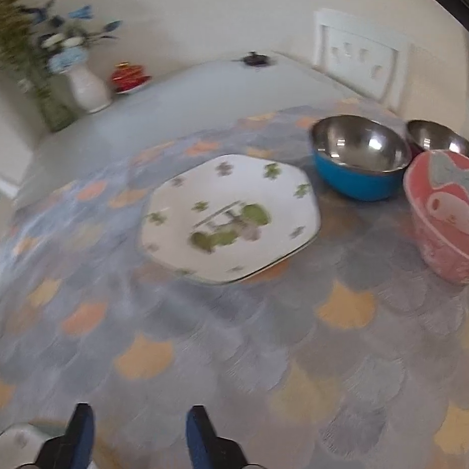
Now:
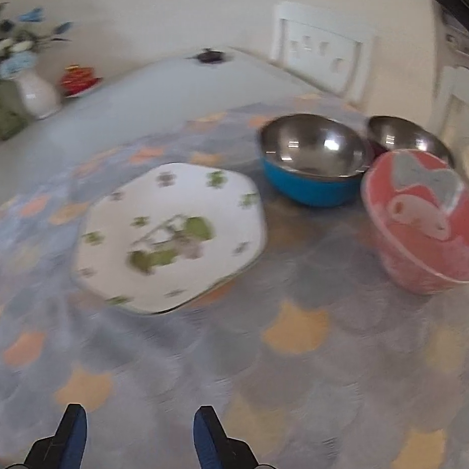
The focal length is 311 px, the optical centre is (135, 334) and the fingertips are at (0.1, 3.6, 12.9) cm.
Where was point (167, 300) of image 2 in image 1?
[230, 274]
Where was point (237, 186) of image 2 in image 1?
[292, 177]
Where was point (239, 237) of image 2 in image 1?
[295, 222]
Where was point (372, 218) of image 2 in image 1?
[412, 209]
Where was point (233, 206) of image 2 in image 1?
[288, 195]
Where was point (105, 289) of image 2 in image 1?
[171, 262]
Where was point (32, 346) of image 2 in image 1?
[93, 316]
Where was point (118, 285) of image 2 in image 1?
[182, 260]
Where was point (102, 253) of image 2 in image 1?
[165, 232]
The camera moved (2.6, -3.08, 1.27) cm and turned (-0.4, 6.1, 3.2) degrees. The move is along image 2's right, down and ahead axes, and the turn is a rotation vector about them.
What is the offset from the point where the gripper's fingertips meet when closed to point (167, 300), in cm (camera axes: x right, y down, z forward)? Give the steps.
In image 1: (230, 274)
Lens distortion: small
Corrected for the turn = (230, 274) rotated by (0.4, -6.1, -3.2) degrees = (192, 269)
Parallax in y = 269 − 300 = -31 px
Pixels from centre = 269 − 334 = -65 px
Depth = (focal length × move down − pixels from centre × move ahead) ÷ parallax = (311 × (-3.08) − (-65) × 1.27) ÷ (-31) = (-957.88 − (-82.55)) ÷ (-31) = -875.33 ÷ (-31) = 28.2 cm
Right of the camera = (x − centre x) × depth ÷ focal length = (167 − 135) × 28.2 ÷ 311 = 2.9 cm
Down from the camera = (y − centre y) × depth ÷ focal length = (300 − 334) × 28.2 ÷ 311 = -3.1 cm
Offset = (right, down, depth) − fingertips = (2.9, -3.1, 28.2) − (0.1, 3.6, 12.9) = (2.8, -6.7, 15.3) cm
If I closed now, would that point be between the fingertips? no
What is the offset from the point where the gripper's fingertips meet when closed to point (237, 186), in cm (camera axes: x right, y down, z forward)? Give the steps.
In image 1: (292, 177)
Lens distortion: too large to triangulate
Estimated depth ≈ 27.5 cm
Right of the camera ≈ 10.3 cm
Down from the camera ≈ -14.9 cm
Offset = (right, down, depth) − fingertips = (10.3, -14.9, 27.5) − (0.1, 3.6, 12.9) = (10.2, -18.5, 14.6) cm
If I closed now, would that point be between the fingertips? no
